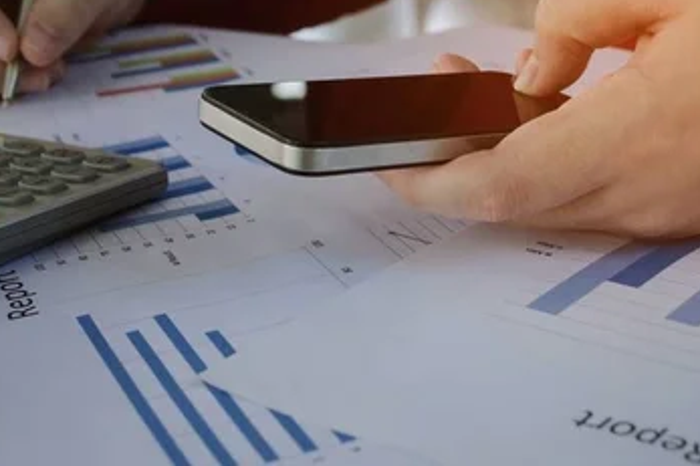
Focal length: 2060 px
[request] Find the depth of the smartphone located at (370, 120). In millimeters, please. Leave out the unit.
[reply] 544
